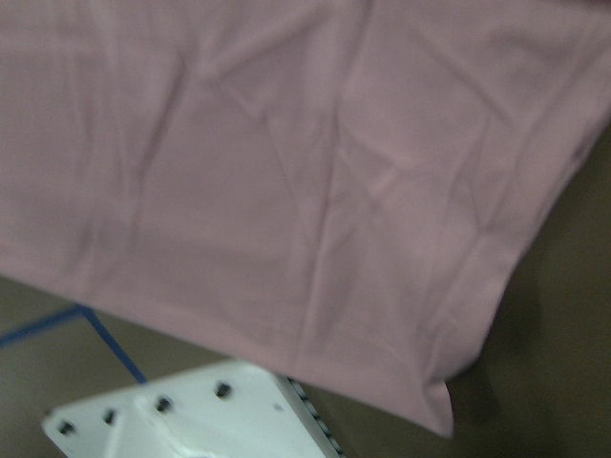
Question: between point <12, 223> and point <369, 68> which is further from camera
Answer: point <12, 223>

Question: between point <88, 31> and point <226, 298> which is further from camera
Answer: point <226, 298>

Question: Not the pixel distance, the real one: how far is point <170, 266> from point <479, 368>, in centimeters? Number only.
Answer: 21.8

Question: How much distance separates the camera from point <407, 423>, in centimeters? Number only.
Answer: 32.4

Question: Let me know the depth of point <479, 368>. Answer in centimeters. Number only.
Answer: 28.7

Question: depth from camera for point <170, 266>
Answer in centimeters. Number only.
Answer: 30.8

